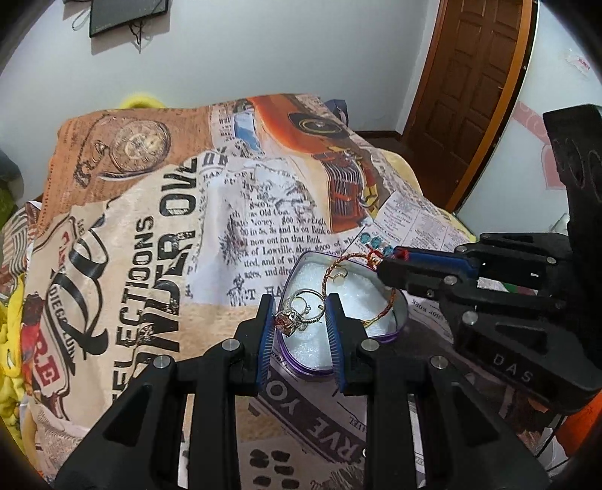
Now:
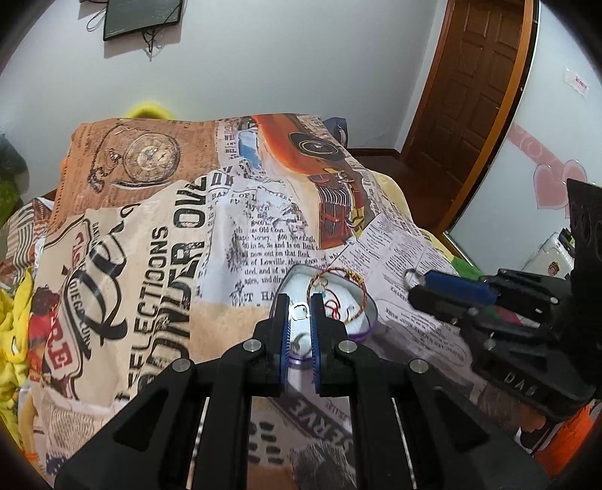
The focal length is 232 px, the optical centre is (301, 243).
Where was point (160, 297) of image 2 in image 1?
[144, 300]
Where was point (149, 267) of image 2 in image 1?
[133, 264]
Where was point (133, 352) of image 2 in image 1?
[115, 369]
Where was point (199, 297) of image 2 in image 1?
[190, 298]
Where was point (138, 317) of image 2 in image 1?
[121, 326]
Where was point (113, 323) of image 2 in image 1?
[94, 333]
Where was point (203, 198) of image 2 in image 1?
[193, 181]
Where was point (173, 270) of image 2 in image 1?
[160, 267]
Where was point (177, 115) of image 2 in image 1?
[169, 104]
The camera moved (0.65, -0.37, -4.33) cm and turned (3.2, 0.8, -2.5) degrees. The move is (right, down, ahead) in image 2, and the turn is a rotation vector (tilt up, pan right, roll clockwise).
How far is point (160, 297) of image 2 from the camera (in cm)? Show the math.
In image 1: (144, 300)
Lens distortion: too large to triangulate
Depth ≈ 19.8 cm
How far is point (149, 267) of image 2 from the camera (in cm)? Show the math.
In image 1: (133, 264)
Lens distortion: too large to triangulate
Depth ≈ 21.8 cm
